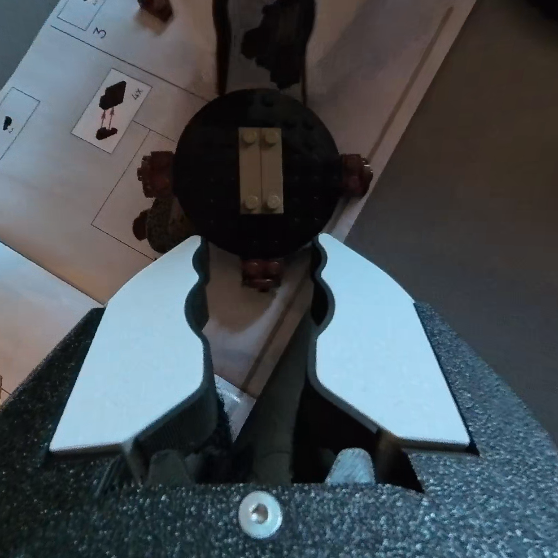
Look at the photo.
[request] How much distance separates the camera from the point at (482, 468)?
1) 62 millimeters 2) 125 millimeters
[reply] 1
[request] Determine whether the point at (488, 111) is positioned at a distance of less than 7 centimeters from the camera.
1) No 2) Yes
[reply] 1
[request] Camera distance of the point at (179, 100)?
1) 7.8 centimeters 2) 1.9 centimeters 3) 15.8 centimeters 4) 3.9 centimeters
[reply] 3
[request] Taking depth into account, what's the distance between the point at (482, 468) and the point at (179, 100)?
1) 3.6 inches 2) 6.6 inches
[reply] 2
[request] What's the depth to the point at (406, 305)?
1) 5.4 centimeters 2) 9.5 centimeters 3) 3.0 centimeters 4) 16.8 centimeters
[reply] 2
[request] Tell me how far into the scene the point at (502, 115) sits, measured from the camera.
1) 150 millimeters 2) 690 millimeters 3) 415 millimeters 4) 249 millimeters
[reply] 1
